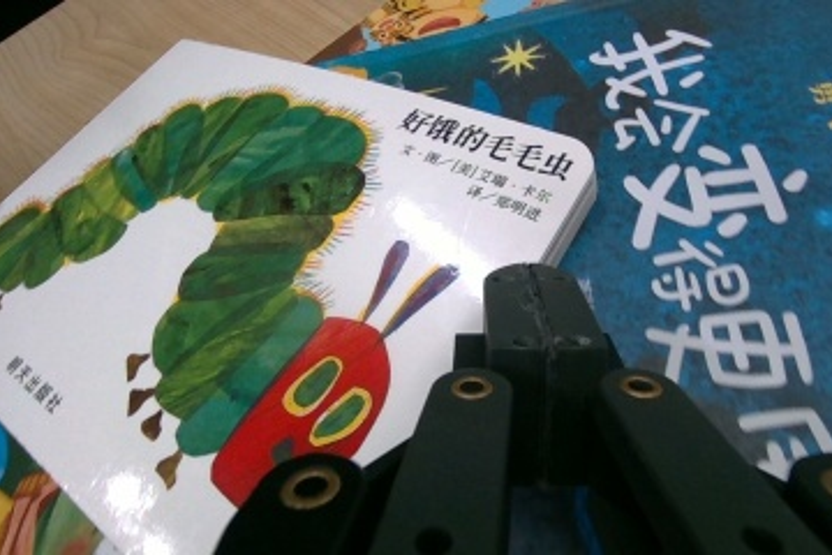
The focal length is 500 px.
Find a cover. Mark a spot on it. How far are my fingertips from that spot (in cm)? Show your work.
Where the fingertips would meet: pixel (523, 306), depth ≈ 11.2 cm
Cover: pixel (255, 237), depth ≈ 13.6 cm
Ahead = object depth - fingertip depth = 13.6 - 11.2 = 2.4 cm
Right of the fingertips ≈ -7.1 cm
Down from the fingertips ≈ -1.7 cm
Total distance = √(ahead² + right² + down²) = √(2.4² + (-7.1)² + (-1.7)²) = 7.7 cm
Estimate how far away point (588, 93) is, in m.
0.148
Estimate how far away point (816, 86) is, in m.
0.130
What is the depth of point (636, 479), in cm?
5.7
